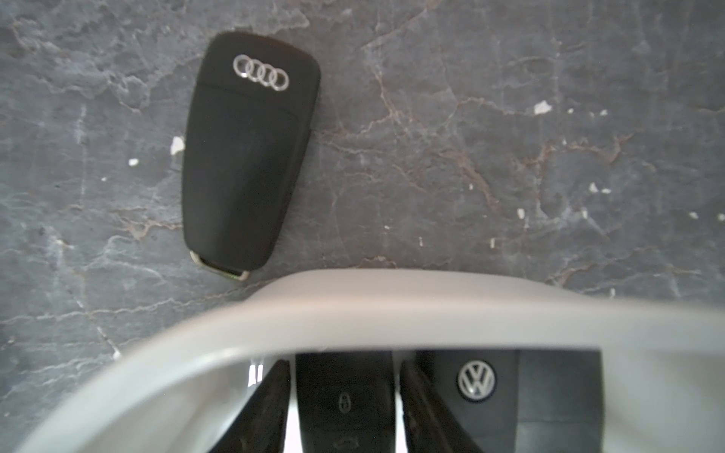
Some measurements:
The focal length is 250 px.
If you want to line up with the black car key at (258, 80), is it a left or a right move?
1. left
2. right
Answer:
1. left
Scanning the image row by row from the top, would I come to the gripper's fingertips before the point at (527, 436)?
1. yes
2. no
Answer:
1. yes
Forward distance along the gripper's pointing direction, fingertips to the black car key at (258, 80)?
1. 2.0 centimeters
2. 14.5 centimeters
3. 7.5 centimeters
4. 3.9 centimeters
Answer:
1. 2.0 centimeters
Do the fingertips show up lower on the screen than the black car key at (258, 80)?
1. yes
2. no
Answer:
1. yes
